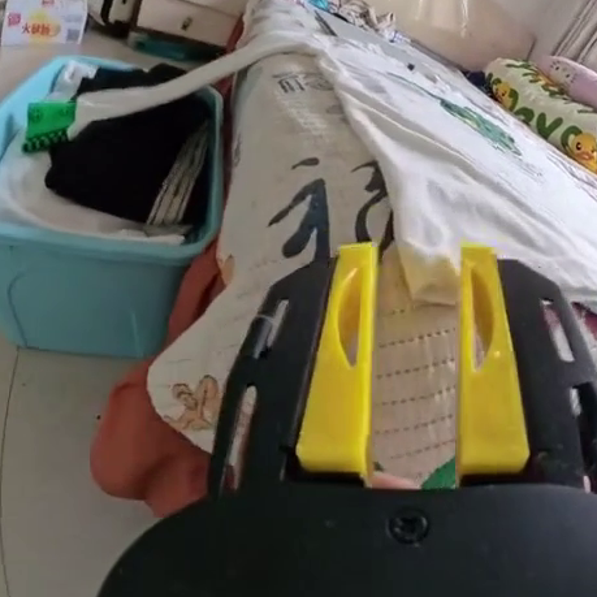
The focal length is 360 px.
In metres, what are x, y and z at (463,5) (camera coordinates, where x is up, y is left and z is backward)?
(2.825, -1.410, -2.494)

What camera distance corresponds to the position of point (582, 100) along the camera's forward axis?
1848mm

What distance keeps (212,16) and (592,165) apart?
2.835 m

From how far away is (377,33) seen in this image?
214.0 cm

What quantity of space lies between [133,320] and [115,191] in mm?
262

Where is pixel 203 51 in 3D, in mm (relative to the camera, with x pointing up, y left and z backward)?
(1678, 798, -2237)

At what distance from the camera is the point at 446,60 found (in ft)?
9.448

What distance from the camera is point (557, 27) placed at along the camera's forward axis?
2.352 meters

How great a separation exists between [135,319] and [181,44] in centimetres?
233.2

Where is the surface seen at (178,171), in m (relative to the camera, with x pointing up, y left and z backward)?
(0.281, 0.293, -0.821)

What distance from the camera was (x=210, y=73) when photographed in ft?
2.266

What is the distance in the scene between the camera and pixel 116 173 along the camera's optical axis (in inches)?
28.50

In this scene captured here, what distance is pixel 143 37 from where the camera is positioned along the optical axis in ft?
6.865

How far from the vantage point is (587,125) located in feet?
5.403

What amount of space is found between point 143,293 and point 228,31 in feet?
7.622

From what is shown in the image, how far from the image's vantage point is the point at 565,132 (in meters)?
1.778
